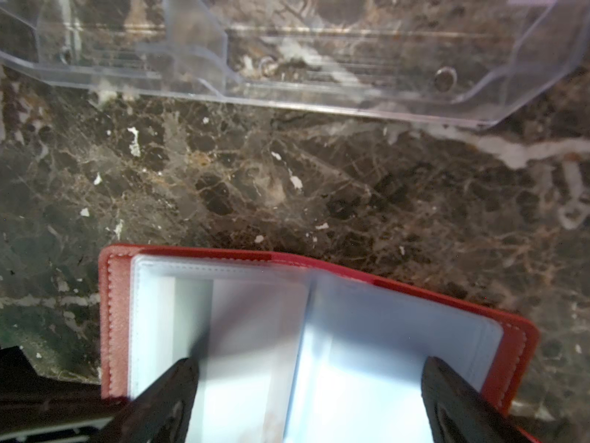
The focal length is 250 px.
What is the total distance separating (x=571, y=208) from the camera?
76 millimetres

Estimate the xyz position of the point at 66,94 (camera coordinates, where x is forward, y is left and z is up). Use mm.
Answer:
(127, 110, 57)

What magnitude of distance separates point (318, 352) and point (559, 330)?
0.285ft

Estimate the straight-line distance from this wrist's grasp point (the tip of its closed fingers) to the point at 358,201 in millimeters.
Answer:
63

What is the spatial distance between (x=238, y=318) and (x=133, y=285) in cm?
3.7

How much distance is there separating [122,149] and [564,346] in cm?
19.8

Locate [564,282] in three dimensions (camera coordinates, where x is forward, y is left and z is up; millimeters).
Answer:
(80, -93, -19)

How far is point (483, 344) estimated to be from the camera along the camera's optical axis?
8.3 centimetres

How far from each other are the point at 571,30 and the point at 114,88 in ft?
0.555

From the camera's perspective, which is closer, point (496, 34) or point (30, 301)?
point (496, 34)

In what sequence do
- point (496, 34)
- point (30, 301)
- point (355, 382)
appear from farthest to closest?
point (30, 301)
point (355, 382)
point (496, 34)

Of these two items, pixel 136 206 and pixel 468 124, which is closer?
pixel 468 124

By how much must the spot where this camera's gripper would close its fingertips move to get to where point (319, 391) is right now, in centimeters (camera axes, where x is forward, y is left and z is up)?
(0.5, -0.5, -1.1)

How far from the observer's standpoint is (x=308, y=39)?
9.1 centimetres

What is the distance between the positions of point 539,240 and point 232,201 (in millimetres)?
116

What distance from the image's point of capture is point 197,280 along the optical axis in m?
0.085

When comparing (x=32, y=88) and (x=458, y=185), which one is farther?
(x=32, y=88)

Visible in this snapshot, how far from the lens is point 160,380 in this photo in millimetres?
79

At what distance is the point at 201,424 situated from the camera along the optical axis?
0.317 feet

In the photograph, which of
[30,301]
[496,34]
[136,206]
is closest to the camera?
[496,34]

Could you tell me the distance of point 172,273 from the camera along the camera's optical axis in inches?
3.34

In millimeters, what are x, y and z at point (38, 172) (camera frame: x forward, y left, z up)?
(142, 139, 25)

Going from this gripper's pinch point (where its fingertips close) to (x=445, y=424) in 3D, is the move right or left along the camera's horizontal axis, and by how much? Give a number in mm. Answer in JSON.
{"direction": "right", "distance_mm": 44}

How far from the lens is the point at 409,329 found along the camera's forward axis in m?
0.088

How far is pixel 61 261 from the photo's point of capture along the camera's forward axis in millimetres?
150

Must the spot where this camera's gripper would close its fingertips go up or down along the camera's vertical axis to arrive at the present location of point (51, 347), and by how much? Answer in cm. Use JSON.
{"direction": "down", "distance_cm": 2.4}

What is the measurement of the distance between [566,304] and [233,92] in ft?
0.467
